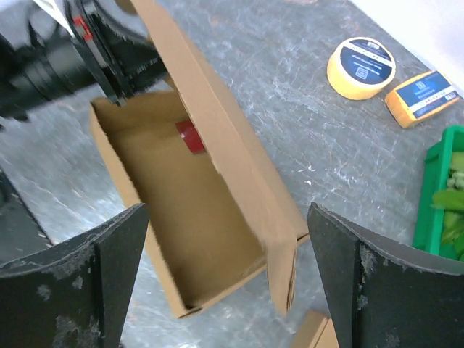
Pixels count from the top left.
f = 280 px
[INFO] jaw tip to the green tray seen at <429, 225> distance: 15.0 inches
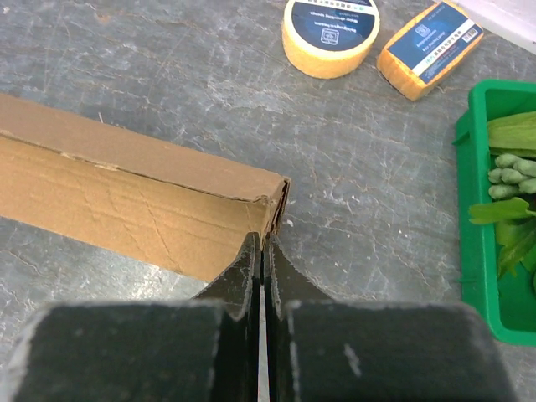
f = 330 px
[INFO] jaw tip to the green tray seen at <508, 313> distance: 12.3 inches
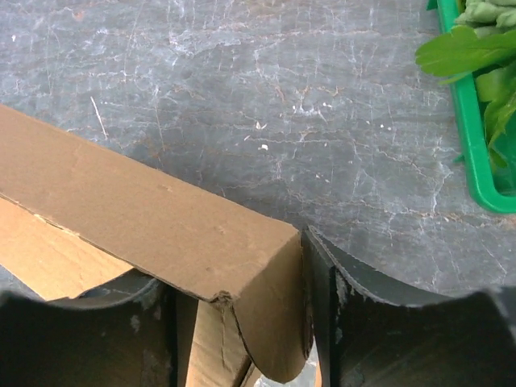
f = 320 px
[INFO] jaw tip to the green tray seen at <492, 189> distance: 7.0 inches
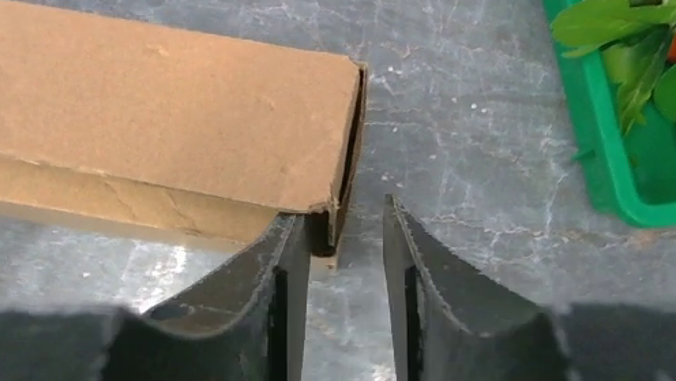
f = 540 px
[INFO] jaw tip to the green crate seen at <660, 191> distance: 10.9 inches
